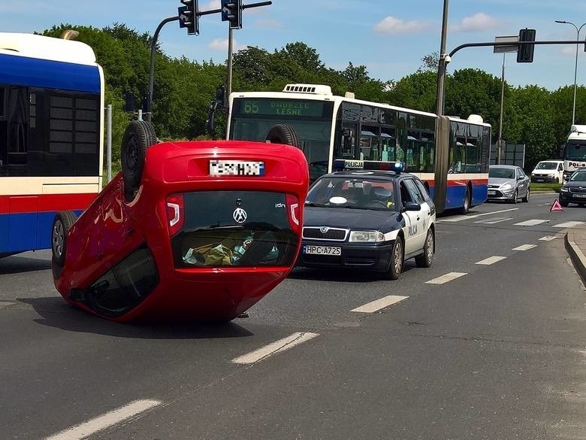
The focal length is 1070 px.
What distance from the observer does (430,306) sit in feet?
39.3

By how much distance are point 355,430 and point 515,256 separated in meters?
14.3

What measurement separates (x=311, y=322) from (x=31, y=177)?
523 cm

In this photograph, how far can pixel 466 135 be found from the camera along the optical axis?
3541 centimetres

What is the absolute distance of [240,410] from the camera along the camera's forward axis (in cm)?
642

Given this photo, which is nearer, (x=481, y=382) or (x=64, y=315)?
(x=481, y=382)

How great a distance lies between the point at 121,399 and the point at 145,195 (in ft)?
7.54

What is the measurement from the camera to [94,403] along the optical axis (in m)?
6.53

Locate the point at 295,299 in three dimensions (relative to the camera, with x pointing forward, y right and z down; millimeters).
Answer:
(12250, 30, 910)

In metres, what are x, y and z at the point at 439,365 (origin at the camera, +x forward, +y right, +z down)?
(8.22, 1.12, 1.12)

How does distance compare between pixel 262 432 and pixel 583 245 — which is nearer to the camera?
pixel 262 432

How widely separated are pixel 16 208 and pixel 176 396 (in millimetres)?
7462

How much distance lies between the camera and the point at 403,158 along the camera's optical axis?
28.1 m

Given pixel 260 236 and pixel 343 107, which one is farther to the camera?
pixel 343 107

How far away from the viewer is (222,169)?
8.50 m

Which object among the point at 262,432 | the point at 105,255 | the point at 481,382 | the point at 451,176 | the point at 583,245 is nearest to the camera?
the point at 262,432

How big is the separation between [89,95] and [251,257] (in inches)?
275

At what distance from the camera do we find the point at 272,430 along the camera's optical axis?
595 centimetres

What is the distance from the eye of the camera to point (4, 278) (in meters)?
13.6

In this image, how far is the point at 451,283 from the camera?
1454 cm

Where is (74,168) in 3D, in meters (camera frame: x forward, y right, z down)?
(14.71, -3.00, -0.70)

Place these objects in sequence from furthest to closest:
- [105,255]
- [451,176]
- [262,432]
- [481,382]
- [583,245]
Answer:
[451,176]
[583,245]
[105,255]
[481,382]
[262,432]

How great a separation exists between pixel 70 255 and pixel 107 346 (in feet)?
6.73
